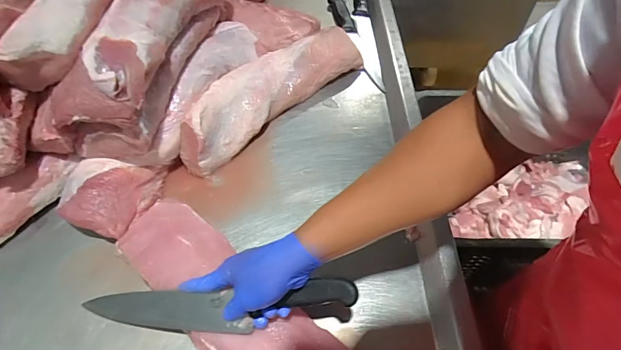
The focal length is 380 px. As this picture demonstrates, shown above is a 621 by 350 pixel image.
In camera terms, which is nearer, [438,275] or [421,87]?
[438,275]

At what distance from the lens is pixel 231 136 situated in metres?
0.64

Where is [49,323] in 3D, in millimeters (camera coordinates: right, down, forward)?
(-345, 197, 506)

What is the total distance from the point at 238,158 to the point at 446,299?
39.0 cm

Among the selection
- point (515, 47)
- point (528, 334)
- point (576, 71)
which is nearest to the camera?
point (576, 71)

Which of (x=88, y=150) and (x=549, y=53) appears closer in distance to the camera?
(x=549, y=53)

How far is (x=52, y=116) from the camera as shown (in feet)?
1.69

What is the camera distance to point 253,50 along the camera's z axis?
75.0cm

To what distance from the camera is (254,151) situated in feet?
2.18

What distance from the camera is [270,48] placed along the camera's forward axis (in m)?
0.77

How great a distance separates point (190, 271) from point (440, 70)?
4.965 feet

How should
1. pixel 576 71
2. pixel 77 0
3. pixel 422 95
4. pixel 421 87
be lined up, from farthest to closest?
pixel 421 87 > pixel 422 95 > pixel 77 0 > pixel 576 71

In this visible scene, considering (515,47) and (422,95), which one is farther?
(422,95)

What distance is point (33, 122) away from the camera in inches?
21.87

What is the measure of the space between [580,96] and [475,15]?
1.39 metres

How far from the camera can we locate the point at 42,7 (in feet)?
1.66

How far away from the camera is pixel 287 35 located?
77.2cm

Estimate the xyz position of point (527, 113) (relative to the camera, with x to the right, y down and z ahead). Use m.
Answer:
(0.168, -0.047, 0.296)

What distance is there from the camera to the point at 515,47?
0.31m

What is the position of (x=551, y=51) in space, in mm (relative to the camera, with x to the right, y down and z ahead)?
(170, -87, 270)

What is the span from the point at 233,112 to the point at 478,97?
0.41 meters

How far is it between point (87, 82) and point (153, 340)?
343 mm

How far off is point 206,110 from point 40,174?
262 mm
